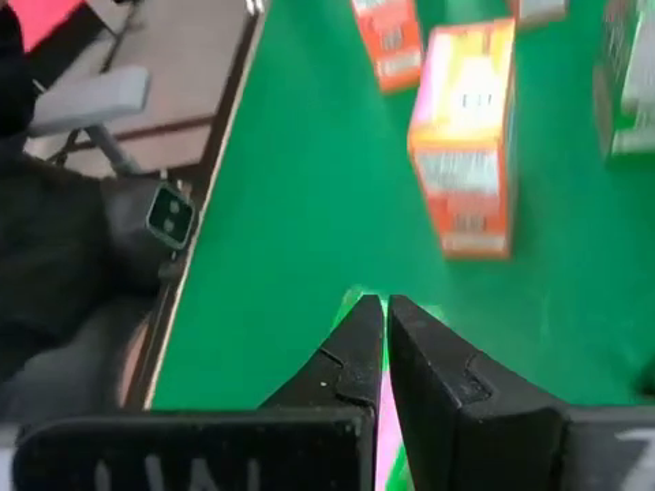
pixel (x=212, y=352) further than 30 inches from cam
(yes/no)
No.
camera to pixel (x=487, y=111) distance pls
7.5 inches.
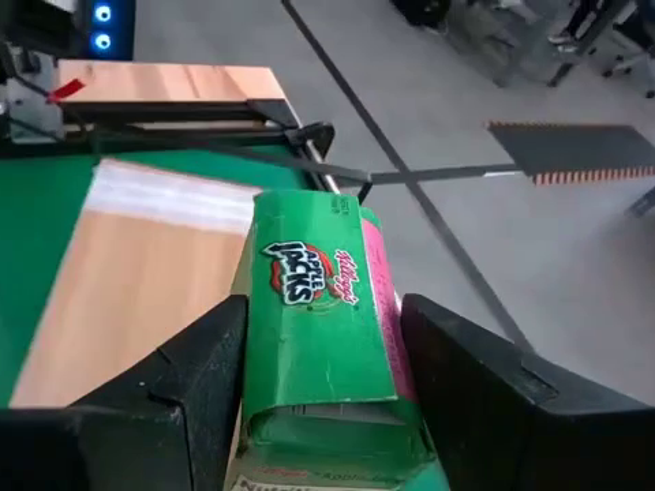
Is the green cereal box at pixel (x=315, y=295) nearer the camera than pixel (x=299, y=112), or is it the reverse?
The green cereal box at pixel (x=315, y=295).
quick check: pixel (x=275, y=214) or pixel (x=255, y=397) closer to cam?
Pixel (x=255, y=397).
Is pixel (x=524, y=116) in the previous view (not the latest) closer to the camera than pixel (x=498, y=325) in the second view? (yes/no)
Yes.
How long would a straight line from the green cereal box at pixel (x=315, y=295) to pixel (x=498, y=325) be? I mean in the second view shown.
68.1 inches.
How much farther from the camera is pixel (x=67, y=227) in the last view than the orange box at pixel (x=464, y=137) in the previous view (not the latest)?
9.2 inches.
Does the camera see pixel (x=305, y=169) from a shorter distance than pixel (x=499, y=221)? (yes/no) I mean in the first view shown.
No.
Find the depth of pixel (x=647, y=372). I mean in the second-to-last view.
8.7 inches.
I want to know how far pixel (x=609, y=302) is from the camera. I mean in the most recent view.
77.8 inches.
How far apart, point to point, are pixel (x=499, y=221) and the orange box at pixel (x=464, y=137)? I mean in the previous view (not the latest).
2.7 inches.
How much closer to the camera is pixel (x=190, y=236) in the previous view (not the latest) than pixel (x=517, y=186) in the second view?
75.7 inches.
